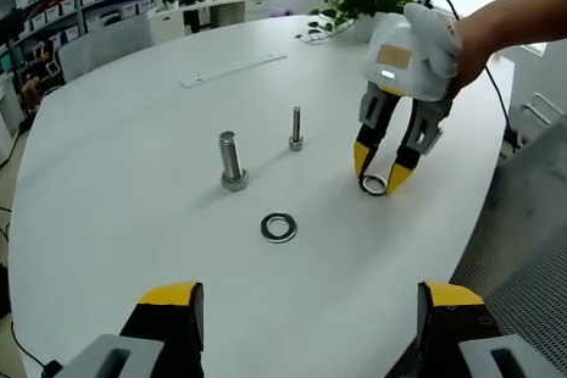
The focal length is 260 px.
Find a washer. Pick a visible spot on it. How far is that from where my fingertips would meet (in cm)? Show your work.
Where the fingertips would meet: at (309, 294), depth ≈ 11.6 cm
Washer: at (271, 217), depth ≈ 25.7 cm
Forward = object depth - fingertip depth = 25.7 - 11.6 = 14.1 cm
Right of the fingertips ≈ -3.5 cm
Down from the fingertips ≈ -1.5 cm
Straight-line distance = sqrt(forward^2 + right^2 + down^2) = sqrt(14.1^2 + (-3.5)^2 + (-1.5)^2) = 14.6 cm
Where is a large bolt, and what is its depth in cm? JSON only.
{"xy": [235, 177], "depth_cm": 27.8}
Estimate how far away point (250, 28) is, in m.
0.959
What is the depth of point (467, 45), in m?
0.189
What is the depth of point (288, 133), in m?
0.371
